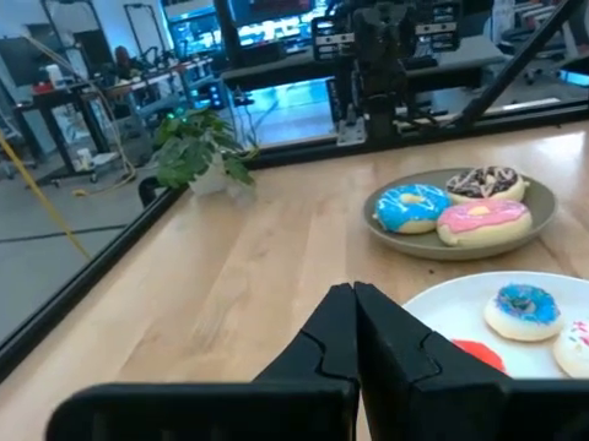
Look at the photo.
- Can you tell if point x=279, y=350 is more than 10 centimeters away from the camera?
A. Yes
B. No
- A
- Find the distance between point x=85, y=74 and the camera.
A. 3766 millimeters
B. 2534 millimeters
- A
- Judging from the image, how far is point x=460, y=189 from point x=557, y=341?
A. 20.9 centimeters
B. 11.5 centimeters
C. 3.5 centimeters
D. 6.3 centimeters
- A
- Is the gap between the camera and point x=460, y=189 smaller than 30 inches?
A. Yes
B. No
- A
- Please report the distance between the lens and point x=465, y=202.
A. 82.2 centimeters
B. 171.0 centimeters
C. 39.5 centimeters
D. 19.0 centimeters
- C
